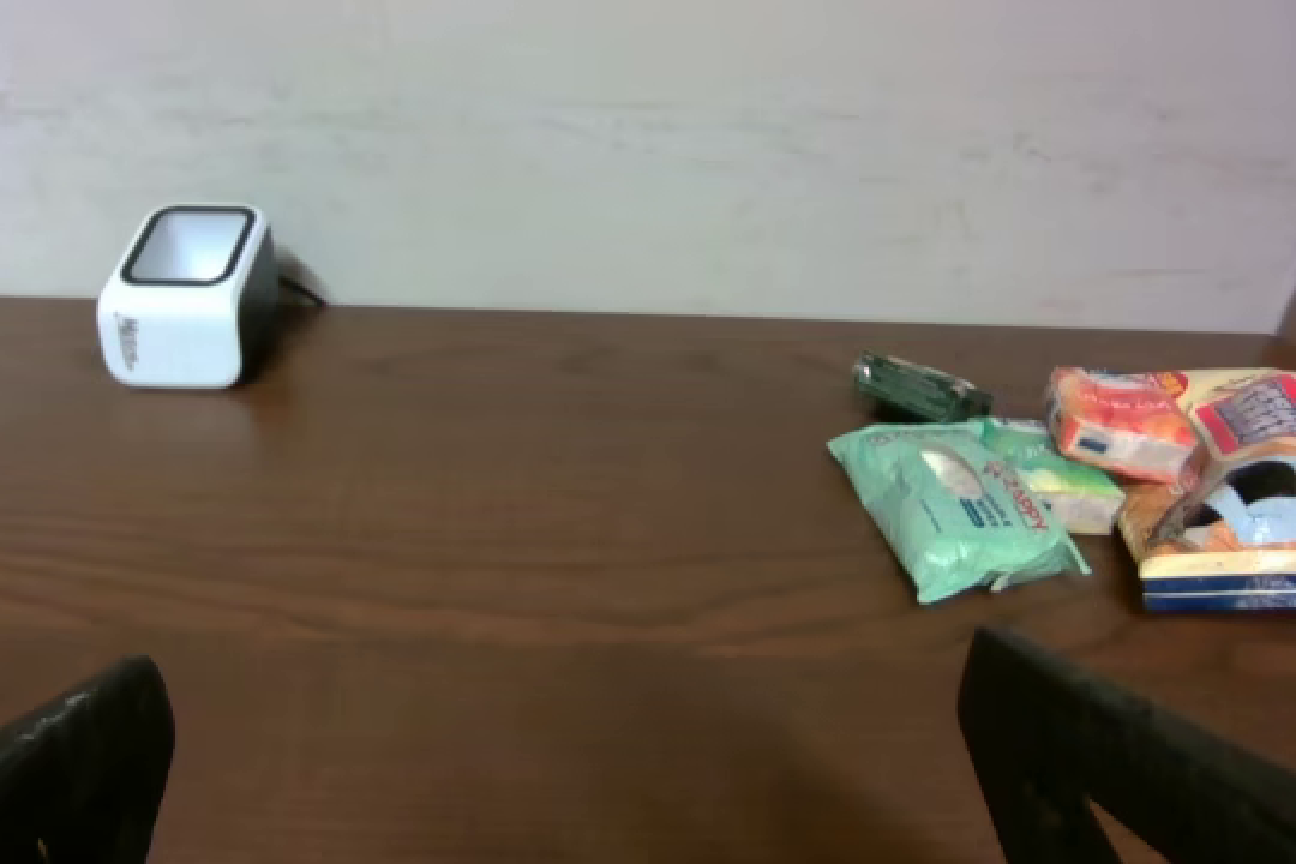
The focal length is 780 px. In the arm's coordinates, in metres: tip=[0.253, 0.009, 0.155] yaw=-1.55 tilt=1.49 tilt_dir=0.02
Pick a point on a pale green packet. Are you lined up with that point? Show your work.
Pale green packet: at (970, 529)
Where the gripper would land if lowered straight down: below the picture
Gap right in the picture ≈ 0.192 m
Gap up in the picture ≈ 0.215 m
Picture right, in the arm's axes = (cos(yaw), sin(yaw)) = (cos(-1.55), sin(-1.55)) = (0.021, -1.000)
Picture up, in the arm's axes = (-sin(yaw), cos(yaw)) = (1.000, 0.021)
Move = gap right · picture right + gap up · picture up = 0.192 · (0.021, -1.000) + 0.215 · (1.000, 0.021) = (0.219, -0.187) m
Goal = tip + move = (0.253, 0.009) + (0.219, -0.187) = (0.472, -0.178) m
Length of the move = √(0.219² + (-0.187)²) = 0.288 m
Lined up (within 0.02 m)? 0.288 ≥ 0.02, so no
